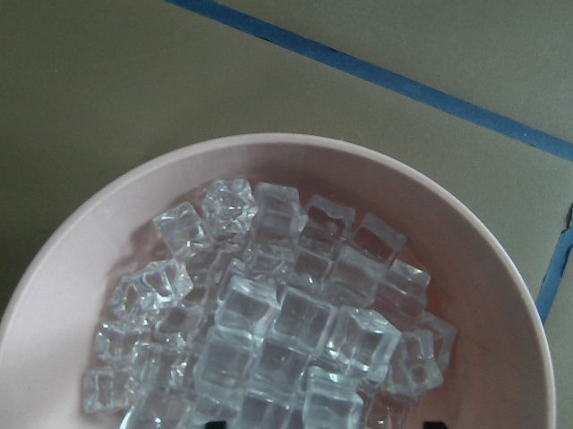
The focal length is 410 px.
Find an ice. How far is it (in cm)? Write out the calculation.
Pixel: (363, 341)
Edges: (350, 376), (374, 311)
Size in pixels = sqrt((374 - 350)^2 + (376 - 311)^2) = 69 px
Real size ≈ 3.1 cm
Depth = focal length * real size / size in pixels = 410 * 3.1 / 69 = 18.4 cm
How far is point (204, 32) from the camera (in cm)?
24.0
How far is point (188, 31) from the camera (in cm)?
24.0
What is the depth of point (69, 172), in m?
0.24
